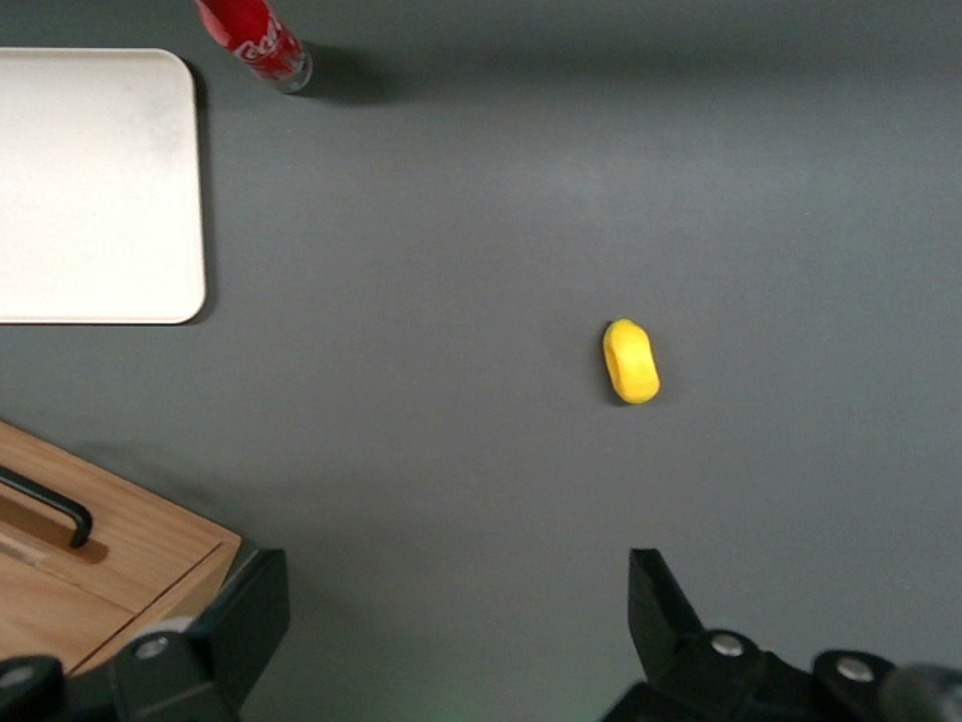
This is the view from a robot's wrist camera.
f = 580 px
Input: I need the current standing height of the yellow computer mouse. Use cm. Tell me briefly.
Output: It's 5.7 cm tall.
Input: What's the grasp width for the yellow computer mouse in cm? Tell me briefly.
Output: About 4.2 cm, judging by the image.
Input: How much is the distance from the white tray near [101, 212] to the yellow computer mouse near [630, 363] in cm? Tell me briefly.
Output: 54.9 cm or so.
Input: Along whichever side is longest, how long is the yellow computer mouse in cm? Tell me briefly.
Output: Roughly 8.3 cm at its longest.
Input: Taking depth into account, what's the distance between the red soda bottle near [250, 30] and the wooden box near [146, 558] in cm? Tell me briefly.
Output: The distance is about 45.9 cm.
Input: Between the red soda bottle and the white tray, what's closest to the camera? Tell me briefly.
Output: That's the red soda bottle.
